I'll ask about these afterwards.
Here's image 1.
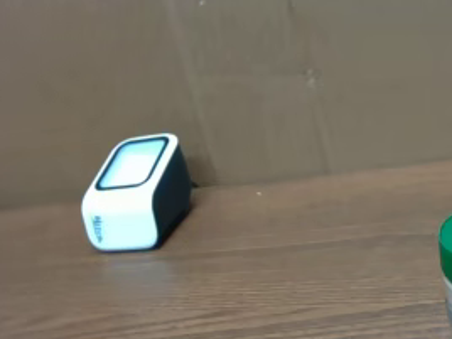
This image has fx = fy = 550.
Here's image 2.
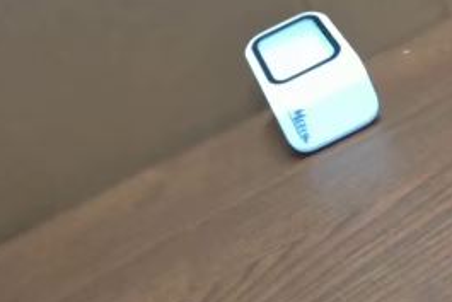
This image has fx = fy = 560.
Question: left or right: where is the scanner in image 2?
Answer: right

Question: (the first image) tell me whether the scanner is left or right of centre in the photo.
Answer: left

